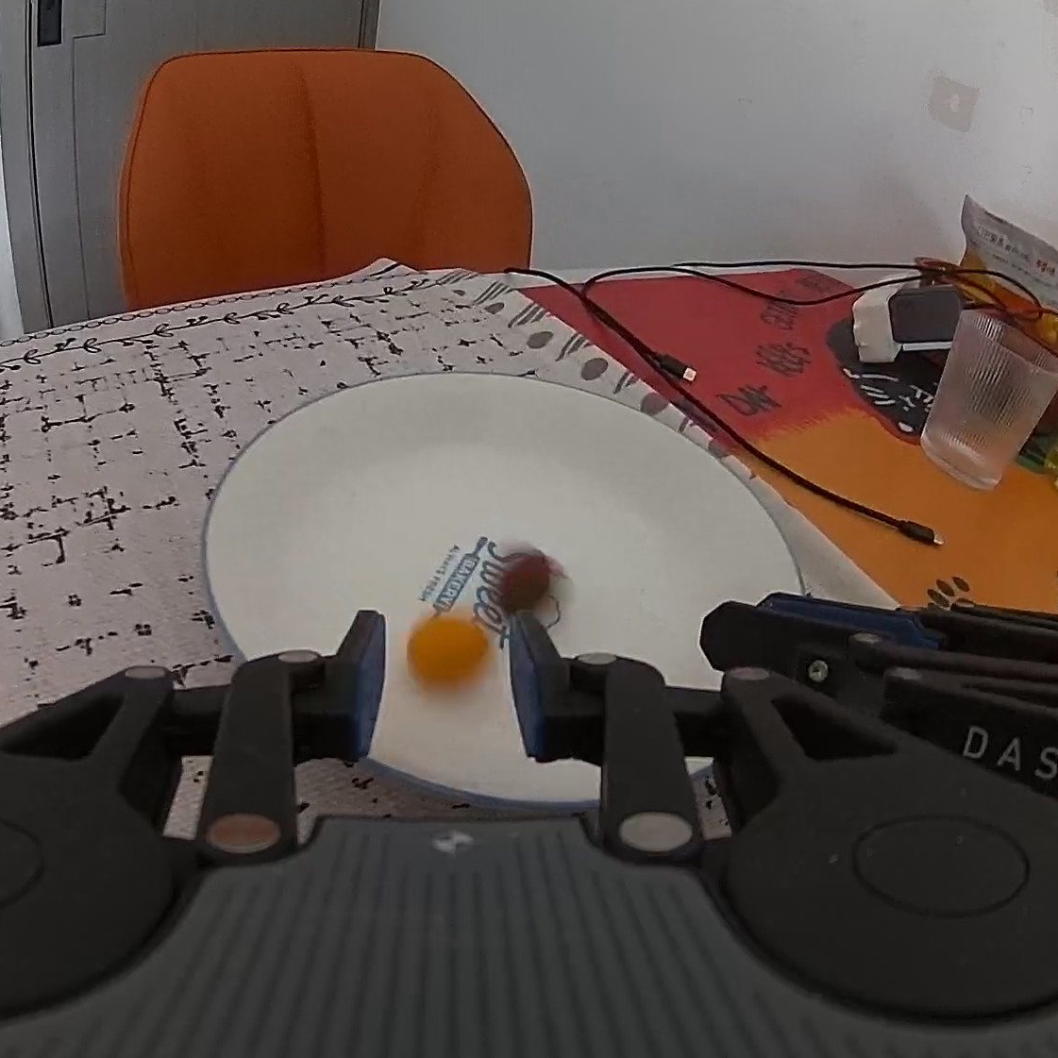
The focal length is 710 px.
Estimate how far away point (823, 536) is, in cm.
28.9
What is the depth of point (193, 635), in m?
0.220
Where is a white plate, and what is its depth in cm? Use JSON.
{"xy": [387, 497], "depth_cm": 27.4}
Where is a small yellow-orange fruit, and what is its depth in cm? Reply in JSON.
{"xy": [445, 650], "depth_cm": 20.3}
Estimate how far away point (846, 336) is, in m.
0.551
